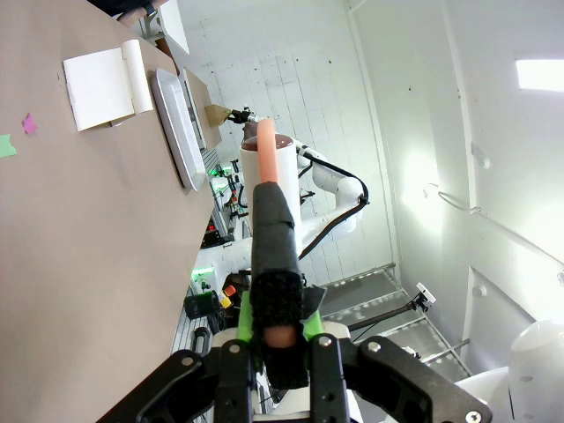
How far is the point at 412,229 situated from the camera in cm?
389.6

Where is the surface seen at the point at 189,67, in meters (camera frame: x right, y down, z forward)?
(-1.276, -2.087, 3.663)

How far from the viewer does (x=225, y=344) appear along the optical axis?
0.11 metres

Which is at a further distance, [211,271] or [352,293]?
[352,293]

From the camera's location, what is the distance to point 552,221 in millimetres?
1534

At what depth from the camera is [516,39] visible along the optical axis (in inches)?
53.93

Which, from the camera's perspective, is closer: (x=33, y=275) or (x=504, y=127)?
(x=33, y=275)

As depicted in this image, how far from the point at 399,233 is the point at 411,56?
246.8cm

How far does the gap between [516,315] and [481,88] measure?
70.87 inches

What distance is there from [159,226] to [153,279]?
5.35 inches

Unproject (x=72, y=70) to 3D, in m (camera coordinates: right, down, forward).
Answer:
(-0.282, -0.206, 0.314)

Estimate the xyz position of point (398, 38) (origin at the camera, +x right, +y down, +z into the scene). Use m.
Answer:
(1.179, -2.012, 2.836)

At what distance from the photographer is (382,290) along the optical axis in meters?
4.48

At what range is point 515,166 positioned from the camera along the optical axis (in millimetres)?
1803

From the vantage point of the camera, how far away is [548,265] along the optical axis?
5.245ft

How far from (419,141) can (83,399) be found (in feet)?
11.44

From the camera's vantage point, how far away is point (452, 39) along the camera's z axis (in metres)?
1.99

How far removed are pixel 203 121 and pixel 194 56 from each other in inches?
81.10

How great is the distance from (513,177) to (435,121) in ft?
3.58

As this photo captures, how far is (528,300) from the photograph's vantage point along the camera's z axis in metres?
1.85

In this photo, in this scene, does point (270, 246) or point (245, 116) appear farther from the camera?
point (245, 116)

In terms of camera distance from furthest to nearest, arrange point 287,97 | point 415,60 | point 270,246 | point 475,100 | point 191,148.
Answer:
point 287,97 → point 415,60 → point 475,100 → point 191,148 → point 270,246

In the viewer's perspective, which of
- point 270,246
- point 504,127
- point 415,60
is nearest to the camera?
point 270,246
